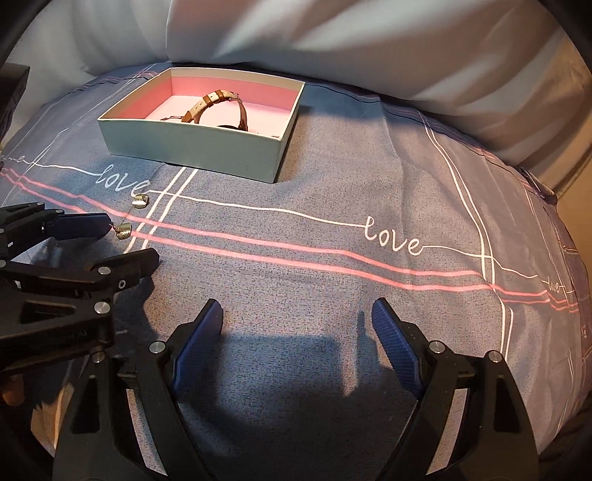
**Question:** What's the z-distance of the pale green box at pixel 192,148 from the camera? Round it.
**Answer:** 17 cm.

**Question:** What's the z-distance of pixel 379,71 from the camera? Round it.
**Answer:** 28 cm.

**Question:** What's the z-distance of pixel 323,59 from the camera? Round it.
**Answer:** 27 cm.

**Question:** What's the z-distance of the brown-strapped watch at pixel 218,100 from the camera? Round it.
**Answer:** 17 cm.

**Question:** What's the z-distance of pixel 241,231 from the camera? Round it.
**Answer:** 16 cm.

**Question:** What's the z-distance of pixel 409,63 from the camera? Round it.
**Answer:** 25 cm.

